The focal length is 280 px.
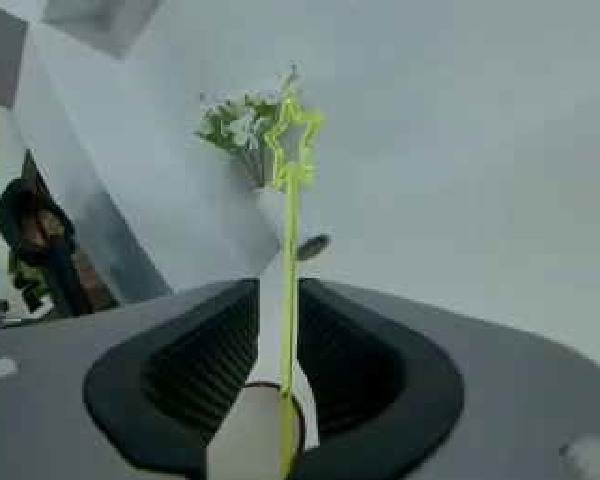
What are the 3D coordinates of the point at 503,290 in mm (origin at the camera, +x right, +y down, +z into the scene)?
(166, 51, 218)

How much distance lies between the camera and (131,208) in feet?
1.711

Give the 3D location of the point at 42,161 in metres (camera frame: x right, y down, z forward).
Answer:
(-0.734, -0.167, 0.603)

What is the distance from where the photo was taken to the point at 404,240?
362 millimetres

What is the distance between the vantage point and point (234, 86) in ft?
1.509

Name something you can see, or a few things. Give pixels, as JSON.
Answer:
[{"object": "star stick", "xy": [290, 213]}]

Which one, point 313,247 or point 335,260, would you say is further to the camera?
point 313,247

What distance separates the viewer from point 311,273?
1.412 feet

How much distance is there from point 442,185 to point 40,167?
1019 mm

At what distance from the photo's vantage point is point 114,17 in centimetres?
45.4

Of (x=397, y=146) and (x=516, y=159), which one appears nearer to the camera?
(x=516, y=159)

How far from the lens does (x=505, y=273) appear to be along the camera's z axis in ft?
0.749

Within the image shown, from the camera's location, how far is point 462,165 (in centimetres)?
40.3

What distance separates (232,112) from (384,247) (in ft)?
0.943

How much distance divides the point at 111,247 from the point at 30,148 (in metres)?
0.451

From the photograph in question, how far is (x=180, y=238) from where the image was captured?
0.602 meters

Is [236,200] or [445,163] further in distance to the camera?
[236,200]

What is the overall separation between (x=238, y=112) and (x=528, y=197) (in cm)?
38.7
